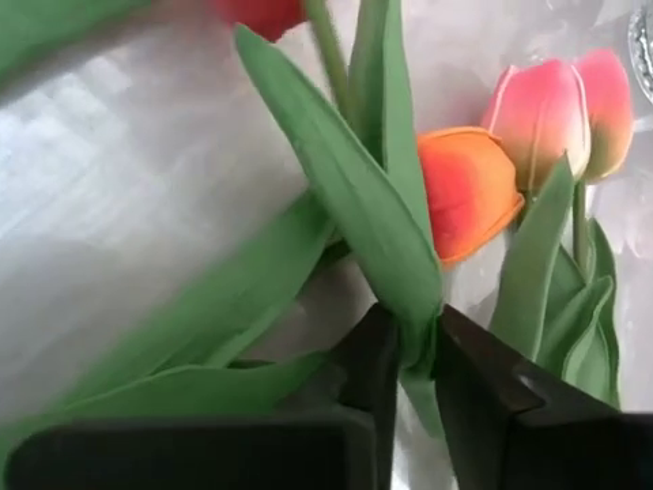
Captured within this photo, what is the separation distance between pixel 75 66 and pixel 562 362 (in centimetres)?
14.2

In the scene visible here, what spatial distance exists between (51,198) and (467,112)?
12.3 cm

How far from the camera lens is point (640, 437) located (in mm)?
33

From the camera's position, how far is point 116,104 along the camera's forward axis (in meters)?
0.09

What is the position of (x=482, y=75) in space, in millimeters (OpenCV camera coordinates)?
(57, -62, 155)

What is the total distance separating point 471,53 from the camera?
0.15 m

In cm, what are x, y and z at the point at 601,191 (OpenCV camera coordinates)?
(12.9, -2.5, 19.3)

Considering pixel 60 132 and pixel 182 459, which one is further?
pixel 60 132

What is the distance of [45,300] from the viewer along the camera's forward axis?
0.08 meters

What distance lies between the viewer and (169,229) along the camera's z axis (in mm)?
95

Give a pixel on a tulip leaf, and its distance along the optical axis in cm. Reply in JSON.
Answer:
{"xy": [340, 191], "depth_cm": 8.7}

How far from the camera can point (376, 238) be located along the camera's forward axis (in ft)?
0.29

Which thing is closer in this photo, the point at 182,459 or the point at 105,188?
the point at 182,459

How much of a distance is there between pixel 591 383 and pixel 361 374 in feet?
0.33

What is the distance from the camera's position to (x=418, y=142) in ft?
0.35

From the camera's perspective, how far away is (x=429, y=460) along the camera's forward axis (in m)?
0.12

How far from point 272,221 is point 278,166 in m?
0.01
